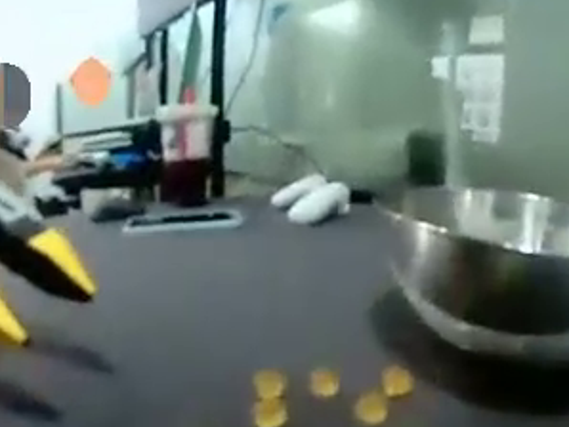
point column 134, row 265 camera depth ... 38.5 centimetres
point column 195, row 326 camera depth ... 26.4 centimetres
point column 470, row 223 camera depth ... 29.6 centimetres
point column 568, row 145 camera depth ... 49.7 centimetres
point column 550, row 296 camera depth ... 13.9 centimetres
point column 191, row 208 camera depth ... 71.1 centimetres
